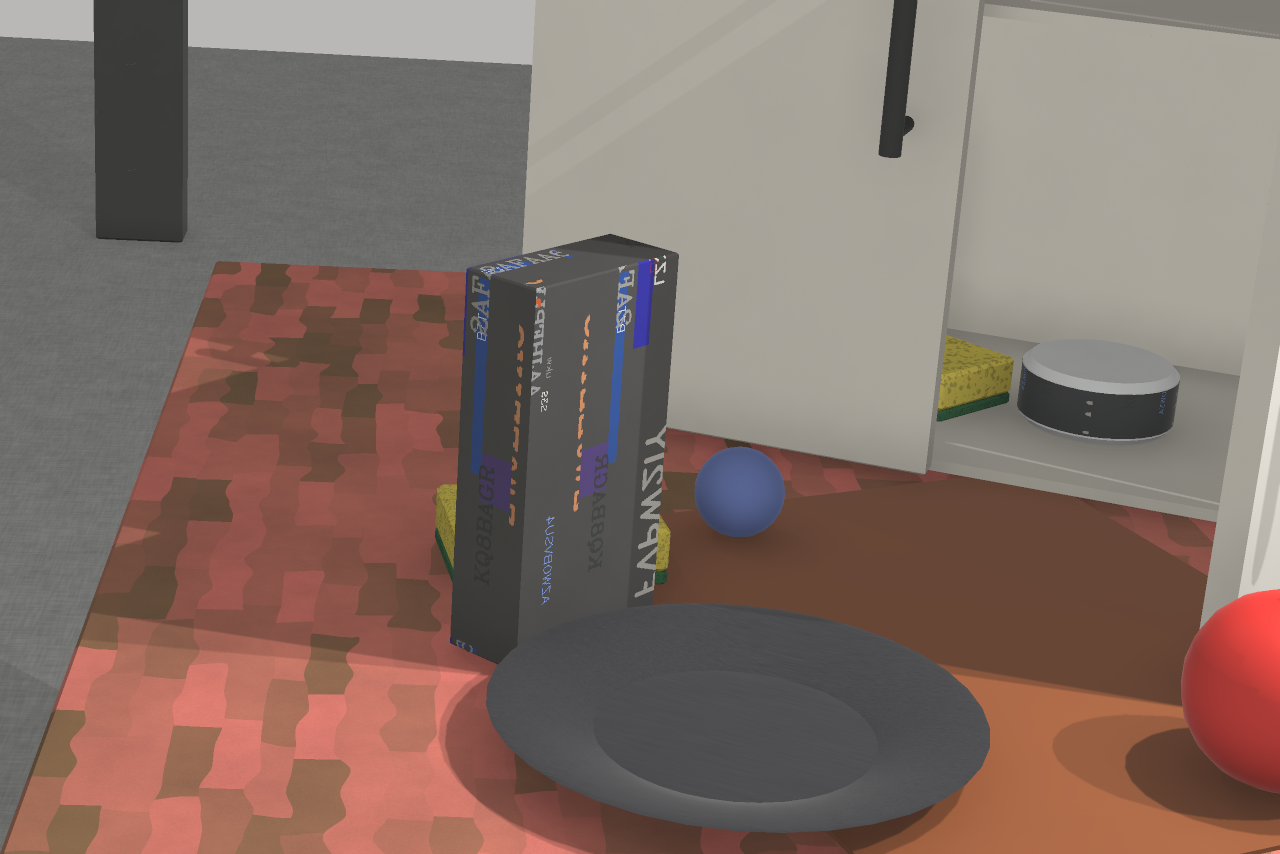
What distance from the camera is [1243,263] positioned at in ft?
4.515

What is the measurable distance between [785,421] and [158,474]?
0.321 metres

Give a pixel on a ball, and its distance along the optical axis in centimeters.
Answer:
(739,492), 109.7 centimeters

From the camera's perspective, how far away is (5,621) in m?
2.493

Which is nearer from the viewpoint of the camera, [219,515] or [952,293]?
[219,515]

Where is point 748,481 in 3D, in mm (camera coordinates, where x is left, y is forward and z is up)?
(-50, 1098, -25)

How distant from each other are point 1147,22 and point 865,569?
29.4cm

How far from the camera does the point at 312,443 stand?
120.9cm

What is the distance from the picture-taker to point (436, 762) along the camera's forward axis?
0.894 metres

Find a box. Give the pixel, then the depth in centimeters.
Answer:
(560,438), 94.8 centimeters

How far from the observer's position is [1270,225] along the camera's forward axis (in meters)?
0.914

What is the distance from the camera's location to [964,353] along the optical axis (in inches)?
51.66

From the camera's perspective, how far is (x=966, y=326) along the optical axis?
1444 millimetres

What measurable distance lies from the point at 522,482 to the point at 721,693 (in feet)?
0.385

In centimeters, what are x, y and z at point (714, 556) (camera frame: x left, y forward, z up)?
(-3.5, 109.8, -6.0)

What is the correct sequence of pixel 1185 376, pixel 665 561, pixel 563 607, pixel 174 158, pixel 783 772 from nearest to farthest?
pixel 783 772, pixel 563 607, pixel 665 561, pixel 1185 376, pixel 174 158

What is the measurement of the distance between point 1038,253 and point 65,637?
1.382m

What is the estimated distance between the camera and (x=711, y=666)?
0.974 metres

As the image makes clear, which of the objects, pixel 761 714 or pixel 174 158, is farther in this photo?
pixel 174 158
